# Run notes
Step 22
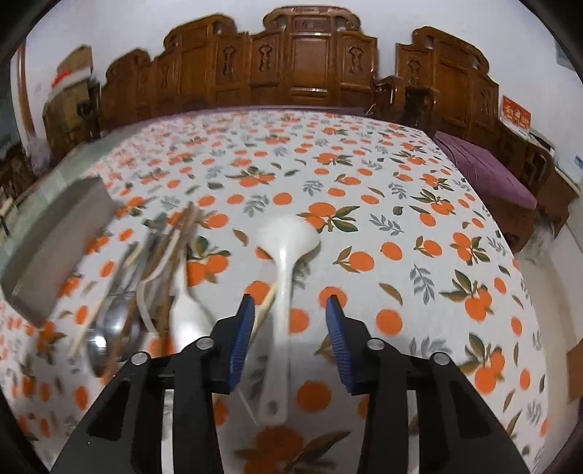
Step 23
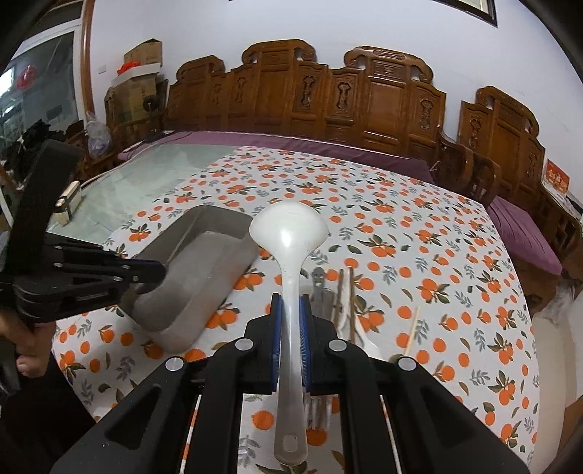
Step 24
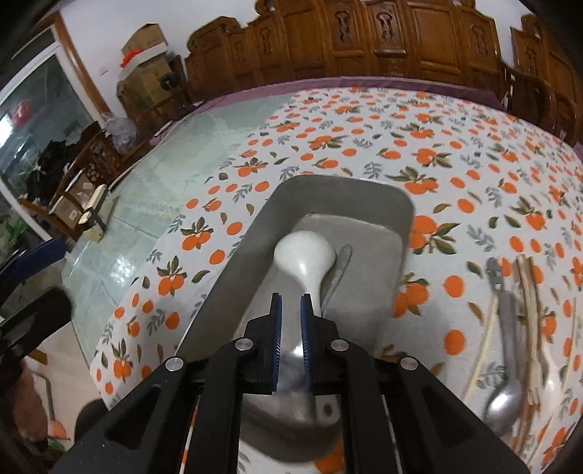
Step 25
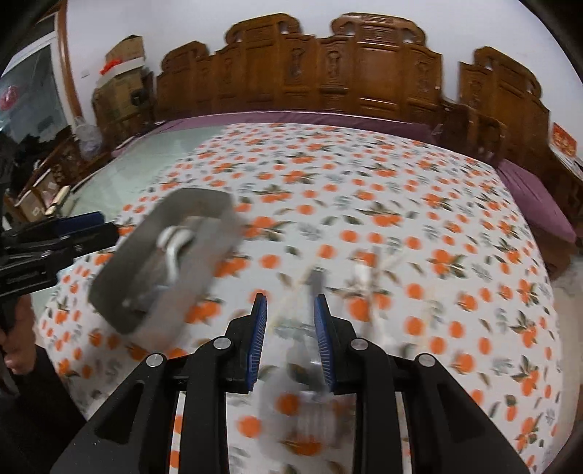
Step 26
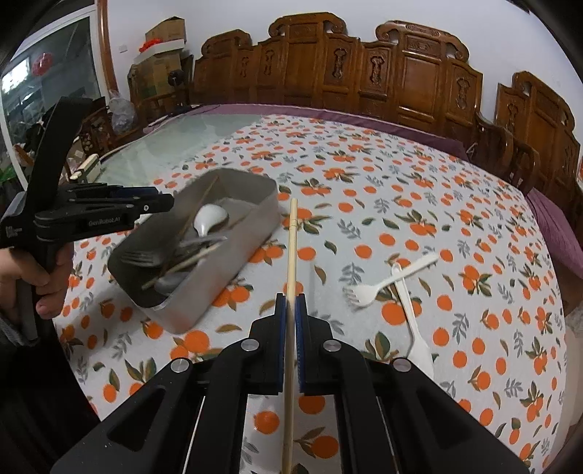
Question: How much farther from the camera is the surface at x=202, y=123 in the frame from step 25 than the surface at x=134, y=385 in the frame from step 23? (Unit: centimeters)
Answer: 98.3

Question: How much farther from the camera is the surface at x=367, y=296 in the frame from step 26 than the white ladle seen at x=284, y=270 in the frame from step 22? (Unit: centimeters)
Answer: 4.4

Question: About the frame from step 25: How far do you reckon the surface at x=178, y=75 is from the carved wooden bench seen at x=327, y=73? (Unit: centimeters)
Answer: 119.8

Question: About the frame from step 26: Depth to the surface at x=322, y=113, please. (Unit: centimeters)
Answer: 104.6

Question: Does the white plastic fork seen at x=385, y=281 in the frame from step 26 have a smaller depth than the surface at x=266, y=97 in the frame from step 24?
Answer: Yes

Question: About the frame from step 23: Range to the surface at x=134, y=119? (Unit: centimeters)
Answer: 131.7

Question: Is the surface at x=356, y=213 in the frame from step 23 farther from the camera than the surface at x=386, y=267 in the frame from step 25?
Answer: Yes

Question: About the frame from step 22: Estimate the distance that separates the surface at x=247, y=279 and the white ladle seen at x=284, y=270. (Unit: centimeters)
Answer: 3.0

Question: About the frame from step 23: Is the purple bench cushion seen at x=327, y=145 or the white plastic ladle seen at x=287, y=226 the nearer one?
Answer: white plastic ladle

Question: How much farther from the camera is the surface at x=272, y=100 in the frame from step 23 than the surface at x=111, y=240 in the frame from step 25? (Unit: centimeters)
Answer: 108.6

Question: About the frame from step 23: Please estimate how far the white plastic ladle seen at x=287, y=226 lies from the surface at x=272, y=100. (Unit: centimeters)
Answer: 140.7

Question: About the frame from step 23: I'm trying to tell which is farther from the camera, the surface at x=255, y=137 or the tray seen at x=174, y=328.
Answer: surface at x=255, y=137

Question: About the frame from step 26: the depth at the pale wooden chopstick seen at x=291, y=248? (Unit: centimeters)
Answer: 15.2

